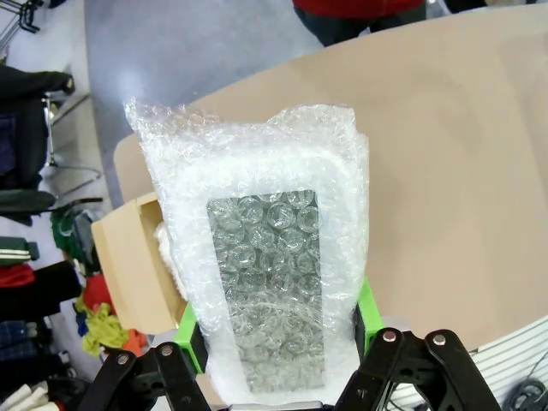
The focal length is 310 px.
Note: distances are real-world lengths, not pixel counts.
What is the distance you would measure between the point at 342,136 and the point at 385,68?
43.9 cm

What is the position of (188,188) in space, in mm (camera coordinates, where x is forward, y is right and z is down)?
(99, -28, -7)

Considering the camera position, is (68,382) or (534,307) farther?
(68,382)

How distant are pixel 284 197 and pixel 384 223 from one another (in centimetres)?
41.8

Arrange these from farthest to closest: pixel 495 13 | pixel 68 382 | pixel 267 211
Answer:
pixel 68 382 → pixel 495 13 → pixel 267 211

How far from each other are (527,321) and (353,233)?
0.589 m

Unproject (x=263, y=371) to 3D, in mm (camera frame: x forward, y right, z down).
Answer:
(128, -6, 73)

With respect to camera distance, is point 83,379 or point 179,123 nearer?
point 179,123

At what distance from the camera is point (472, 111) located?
430 millimetres

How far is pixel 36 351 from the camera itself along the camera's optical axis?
929 mm

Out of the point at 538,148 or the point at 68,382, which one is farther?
the point at 68,382

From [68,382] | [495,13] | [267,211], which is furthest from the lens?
[68,382]

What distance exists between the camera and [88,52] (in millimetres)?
1669

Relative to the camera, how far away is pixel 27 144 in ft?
4.349

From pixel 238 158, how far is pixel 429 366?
93 millimetres

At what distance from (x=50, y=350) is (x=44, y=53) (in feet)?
8.035

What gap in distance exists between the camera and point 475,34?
411 millimetres

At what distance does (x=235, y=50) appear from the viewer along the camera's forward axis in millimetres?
1443

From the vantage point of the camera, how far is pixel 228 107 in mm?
527

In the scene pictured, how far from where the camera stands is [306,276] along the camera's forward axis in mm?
112

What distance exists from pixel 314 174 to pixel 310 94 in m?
0.436

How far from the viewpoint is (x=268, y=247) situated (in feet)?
0.350

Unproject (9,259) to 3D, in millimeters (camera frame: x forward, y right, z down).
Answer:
(869, -1021, 185)
